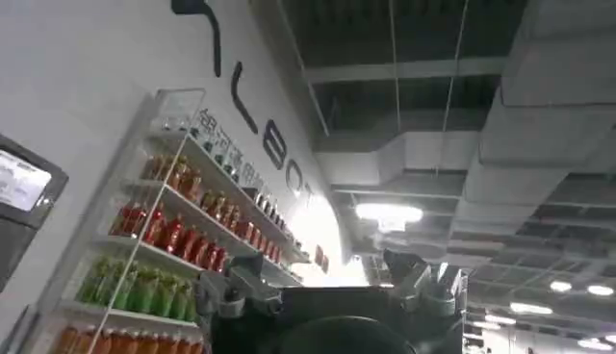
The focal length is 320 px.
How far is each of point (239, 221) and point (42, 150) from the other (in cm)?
152.6

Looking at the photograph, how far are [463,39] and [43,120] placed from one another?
13.196 feet

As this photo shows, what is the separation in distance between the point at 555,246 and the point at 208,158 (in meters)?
6.903

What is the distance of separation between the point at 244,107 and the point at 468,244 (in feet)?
19.233

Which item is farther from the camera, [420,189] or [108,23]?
[420,189]

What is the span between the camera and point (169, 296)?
6.225 feet

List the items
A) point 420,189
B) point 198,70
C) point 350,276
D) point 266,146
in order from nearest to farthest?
point 198,70, point 266,146, point 420,189, point 350,276

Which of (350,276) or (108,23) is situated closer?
(108,23)

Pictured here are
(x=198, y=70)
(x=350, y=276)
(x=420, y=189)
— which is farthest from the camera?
(x=350, y=276)

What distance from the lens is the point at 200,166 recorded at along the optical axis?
210.5 centimetres

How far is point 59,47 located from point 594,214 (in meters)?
7.232

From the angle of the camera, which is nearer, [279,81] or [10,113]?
[10,113]

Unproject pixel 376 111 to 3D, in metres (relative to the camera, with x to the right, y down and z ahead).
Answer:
(1.070, -1.183, 5.231)

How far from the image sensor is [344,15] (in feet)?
13.900

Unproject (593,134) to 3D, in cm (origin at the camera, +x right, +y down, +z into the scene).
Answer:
(306.8, -53.4, 343.1)

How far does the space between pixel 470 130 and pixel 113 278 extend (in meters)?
4.542

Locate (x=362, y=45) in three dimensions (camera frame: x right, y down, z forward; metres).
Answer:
(0.657, -1.780, 4.113)

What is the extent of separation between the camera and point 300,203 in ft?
15.405

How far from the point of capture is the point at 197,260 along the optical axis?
7.030 feet

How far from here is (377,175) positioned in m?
5.393

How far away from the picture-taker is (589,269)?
20.438 feet

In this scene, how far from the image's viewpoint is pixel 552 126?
3.452 metres

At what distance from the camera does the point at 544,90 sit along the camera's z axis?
3025mm
